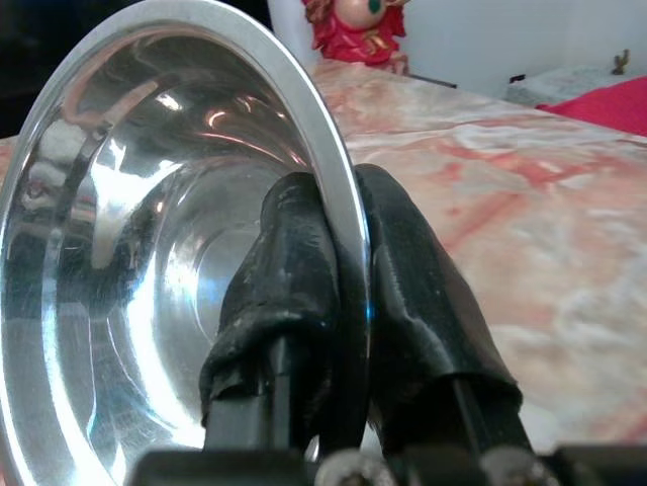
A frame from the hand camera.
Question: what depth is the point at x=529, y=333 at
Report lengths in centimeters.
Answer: 22.7 centimeters

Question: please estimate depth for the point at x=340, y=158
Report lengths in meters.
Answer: 0.066 meters

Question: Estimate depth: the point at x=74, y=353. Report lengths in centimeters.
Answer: 14.4 centimeters

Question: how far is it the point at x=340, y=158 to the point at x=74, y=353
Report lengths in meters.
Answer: 0.131 meters

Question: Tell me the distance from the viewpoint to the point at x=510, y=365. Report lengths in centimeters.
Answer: 21.3 centimeters

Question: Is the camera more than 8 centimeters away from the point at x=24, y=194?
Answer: Yes

